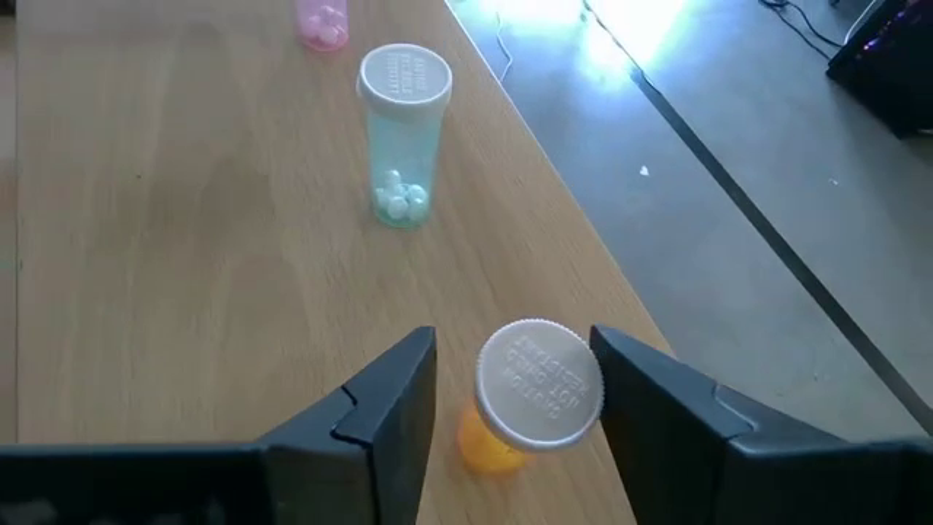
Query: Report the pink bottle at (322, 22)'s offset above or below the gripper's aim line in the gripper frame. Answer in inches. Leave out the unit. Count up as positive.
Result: 3.3
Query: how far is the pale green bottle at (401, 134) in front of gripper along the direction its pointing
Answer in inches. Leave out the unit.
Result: 1.8
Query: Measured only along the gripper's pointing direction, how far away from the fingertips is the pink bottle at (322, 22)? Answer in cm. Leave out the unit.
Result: 15.1
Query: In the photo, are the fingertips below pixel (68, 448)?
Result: no
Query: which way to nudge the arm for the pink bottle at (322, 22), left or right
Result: left
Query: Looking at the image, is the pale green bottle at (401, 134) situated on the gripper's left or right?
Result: left
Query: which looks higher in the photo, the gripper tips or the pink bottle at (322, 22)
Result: the pink bottle at (322, 22)
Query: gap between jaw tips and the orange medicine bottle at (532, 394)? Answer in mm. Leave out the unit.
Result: 18
